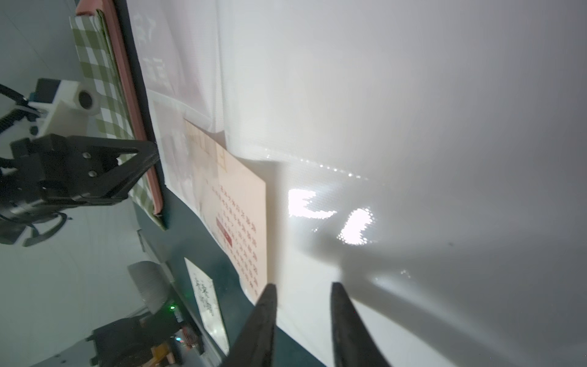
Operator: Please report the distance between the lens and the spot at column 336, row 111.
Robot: 7.9 cm.
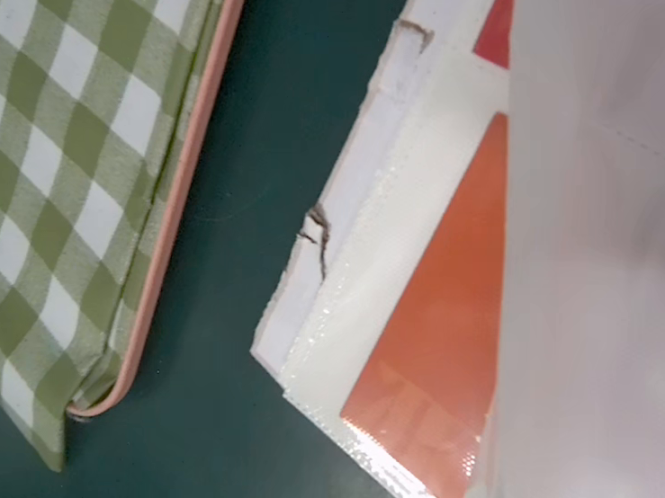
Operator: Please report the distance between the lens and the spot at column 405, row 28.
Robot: 18.9 cm.
